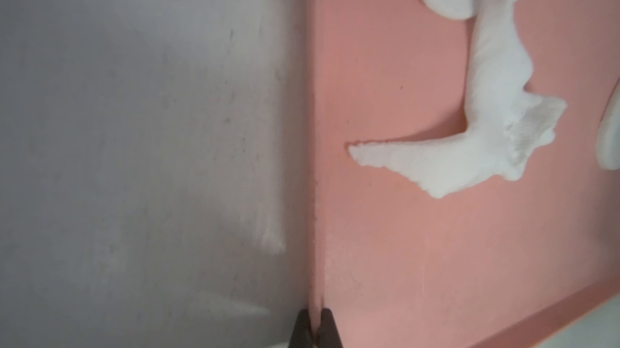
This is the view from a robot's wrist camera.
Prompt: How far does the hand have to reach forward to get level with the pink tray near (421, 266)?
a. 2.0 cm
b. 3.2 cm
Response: a. 2.0 cm

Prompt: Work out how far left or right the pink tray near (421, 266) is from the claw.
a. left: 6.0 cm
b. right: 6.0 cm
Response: b. right: 6.0 cm

